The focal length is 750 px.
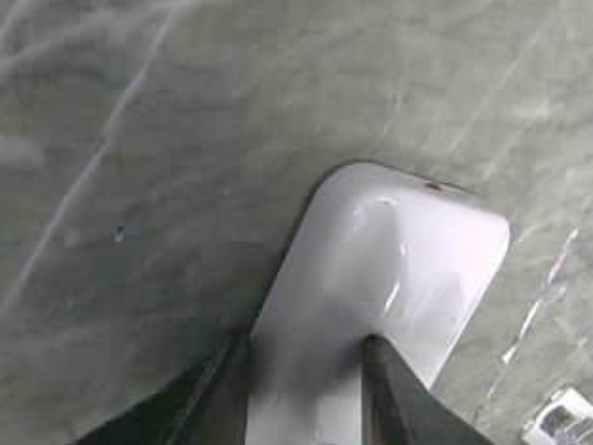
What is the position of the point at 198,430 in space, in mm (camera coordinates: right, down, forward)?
(-12, 26, 93)

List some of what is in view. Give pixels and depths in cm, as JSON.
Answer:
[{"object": "remote control", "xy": [386, 259], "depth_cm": 14.0}, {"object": "counter", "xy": [14, 29], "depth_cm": 10.6}]

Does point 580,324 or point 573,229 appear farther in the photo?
point 580,324

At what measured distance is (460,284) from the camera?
5.99 inches

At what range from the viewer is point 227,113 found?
0.129 meters

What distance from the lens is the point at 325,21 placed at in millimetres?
129

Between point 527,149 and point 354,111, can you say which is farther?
point 527,149

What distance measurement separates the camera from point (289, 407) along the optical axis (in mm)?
148

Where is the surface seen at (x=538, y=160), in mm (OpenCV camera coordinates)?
(58, -15, 175)

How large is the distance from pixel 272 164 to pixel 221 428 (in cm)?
5.1

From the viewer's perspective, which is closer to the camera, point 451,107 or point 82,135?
point 82,135

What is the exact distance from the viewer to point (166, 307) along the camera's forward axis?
14.3cm

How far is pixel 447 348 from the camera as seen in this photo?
0.160 m

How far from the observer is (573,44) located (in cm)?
16.0

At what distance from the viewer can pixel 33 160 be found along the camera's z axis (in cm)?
11.7

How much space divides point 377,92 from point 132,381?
0.074m

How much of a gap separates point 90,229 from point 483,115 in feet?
0.276

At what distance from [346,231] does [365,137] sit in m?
0.021
